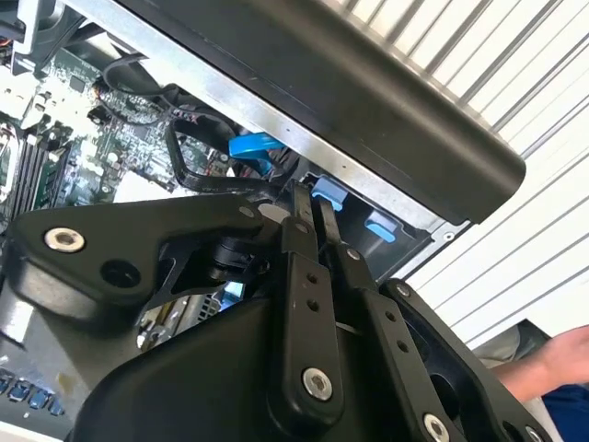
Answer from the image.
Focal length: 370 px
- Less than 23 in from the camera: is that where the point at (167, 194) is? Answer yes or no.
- Yes
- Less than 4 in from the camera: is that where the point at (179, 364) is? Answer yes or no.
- Yes
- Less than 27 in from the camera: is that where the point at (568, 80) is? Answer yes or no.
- Yes
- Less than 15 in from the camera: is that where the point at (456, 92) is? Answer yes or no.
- Yes
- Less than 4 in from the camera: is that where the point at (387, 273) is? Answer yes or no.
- No
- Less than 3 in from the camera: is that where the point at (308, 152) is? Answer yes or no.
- No
